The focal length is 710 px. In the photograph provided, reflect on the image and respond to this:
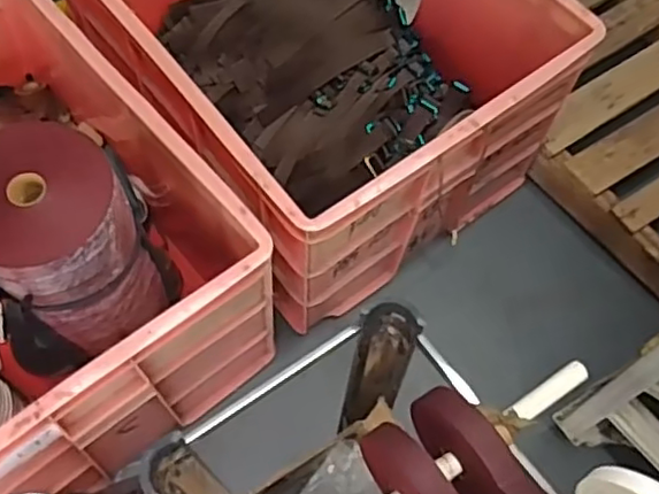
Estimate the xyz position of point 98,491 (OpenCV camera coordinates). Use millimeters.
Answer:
(-394, 416, 1171)

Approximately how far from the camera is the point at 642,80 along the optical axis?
5.191 ft

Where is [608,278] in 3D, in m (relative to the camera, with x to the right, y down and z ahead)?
(0.569, 0.067, 1.470)

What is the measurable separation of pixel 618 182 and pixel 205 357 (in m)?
0.892

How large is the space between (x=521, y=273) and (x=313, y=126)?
20.67 inches

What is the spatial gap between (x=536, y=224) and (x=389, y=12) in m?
0.550

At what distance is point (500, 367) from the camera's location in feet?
4.772

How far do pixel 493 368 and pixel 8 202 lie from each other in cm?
102.5

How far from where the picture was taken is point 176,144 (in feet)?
3.425

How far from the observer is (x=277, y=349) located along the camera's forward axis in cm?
140.2

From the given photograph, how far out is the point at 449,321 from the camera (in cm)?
146.7

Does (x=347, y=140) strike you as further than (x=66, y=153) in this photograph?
Yes

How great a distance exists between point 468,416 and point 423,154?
0.464 meters

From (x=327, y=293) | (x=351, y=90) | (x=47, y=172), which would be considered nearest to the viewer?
(x=47, y=172)

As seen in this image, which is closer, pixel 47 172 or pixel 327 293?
pixel 47 172

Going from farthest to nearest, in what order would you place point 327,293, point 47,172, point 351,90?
1. point 351,90
2. point 327,293
3. point 47,172

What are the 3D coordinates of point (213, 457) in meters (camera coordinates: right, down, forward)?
(-0.235, 0.426, 1.399)

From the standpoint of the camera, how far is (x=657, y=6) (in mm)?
1646

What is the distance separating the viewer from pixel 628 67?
1.578 m

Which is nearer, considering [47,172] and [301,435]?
[47,172]

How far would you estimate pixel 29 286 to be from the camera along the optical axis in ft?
2.527

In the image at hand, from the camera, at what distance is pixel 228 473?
140.6cm

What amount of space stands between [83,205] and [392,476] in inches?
17.50
